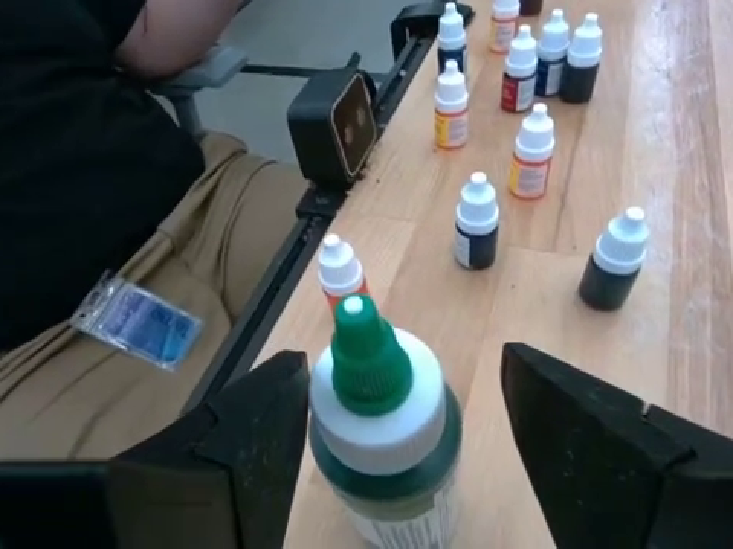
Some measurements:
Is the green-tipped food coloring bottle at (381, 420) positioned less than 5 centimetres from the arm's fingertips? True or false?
true
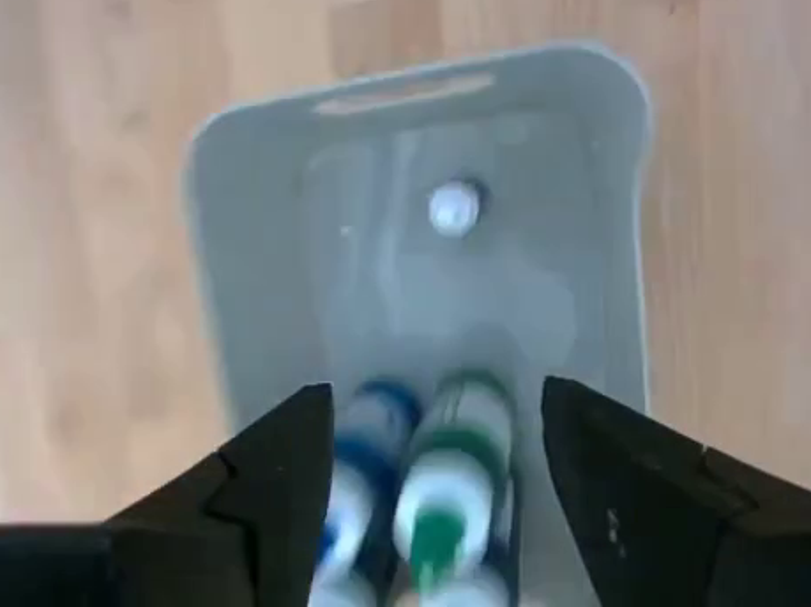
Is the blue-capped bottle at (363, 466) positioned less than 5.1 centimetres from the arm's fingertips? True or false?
false
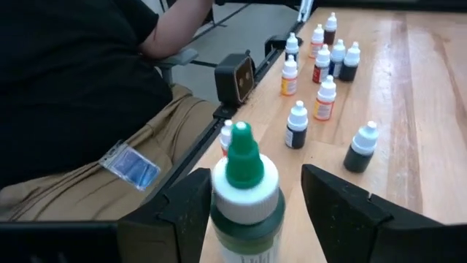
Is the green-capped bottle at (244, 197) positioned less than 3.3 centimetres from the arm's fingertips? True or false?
true
